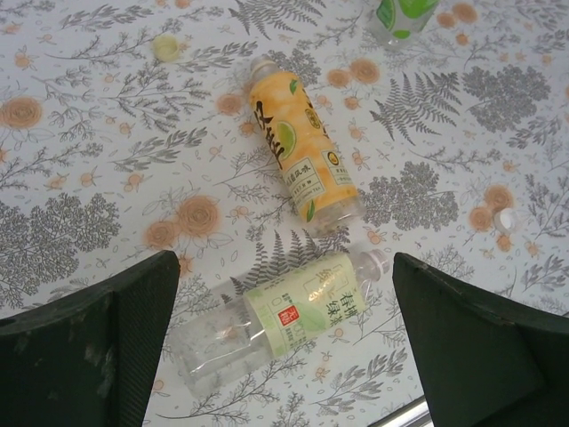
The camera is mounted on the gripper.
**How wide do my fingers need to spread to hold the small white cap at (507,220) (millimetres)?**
Probably around 32 mm.

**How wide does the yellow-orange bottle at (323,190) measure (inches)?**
It measures about 2.2 in.

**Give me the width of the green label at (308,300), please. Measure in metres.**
It measures about 0.060 m.

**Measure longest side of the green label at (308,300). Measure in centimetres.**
My estimate is 9.4 cm.

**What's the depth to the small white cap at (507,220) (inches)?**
Maybe 16.4 in.

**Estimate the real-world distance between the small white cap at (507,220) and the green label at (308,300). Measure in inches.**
Roughly 11.2 in in a straight line.

